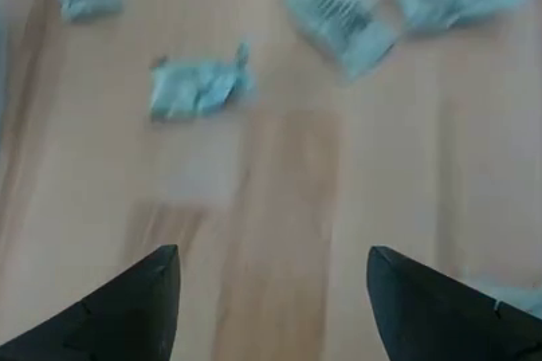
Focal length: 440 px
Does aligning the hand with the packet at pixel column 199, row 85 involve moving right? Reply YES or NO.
NO
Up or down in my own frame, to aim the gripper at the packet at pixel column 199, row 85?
Move the gripper up.
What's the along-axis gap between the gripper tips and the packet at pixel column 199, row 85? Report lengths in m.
0.097m in the pointing direction.
